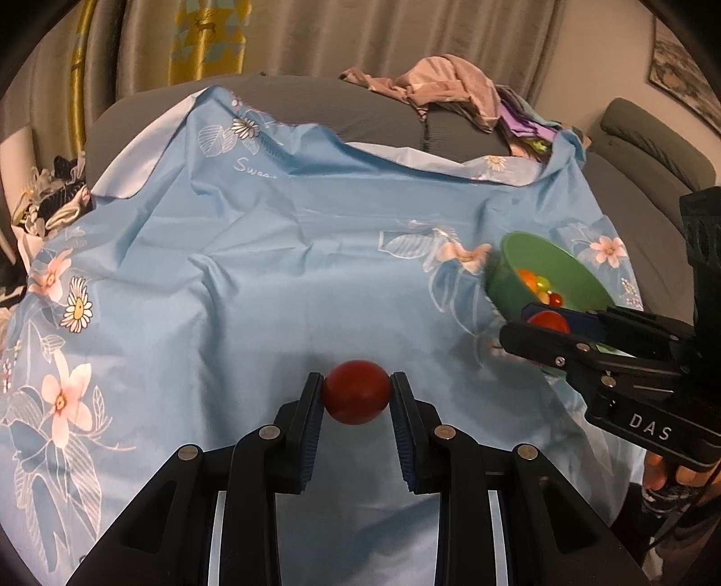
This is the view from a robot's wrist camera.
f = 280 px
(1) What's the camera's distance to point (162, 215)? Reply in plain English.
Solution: Point (162, 215) lies at roughly 31.4 cm from the camera.
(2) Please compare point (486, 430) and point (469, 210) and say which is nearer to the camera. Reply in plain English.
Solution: Between point (469, 210) and point (486, 430), the nearer to the camera turns out to be point (486, 430).
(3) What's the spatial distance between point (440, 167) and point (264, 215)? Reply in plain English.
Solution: The distance from point (440, 167) to point (264, 215) is 42.2 cm.
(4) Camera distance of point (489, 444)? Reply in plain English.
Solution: The distance between the camera and point (489, 444) comes out to 19.3 cm.
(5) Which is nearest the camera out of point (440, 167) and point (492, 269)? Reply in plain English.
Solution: Looking at point (440, 167) and point (492, 269), the camera sits closer to point (492, 269).
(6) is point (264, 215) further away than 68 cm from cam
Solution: no
